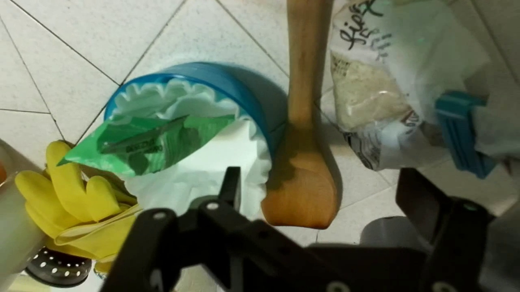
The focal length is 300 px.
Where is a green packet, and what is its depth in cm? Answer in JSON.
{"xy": [134, 146], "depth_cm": 15.1}
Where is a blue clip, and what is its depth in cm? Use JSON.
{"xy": [456, 104], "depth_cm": 12.4}
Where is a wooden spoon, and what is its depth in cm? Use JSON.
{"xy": [300, 201], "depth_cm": 27.3}
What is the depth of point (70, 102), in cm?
25.6
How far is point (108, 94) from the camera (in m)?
0.246
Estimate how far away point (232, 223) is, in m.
0.103
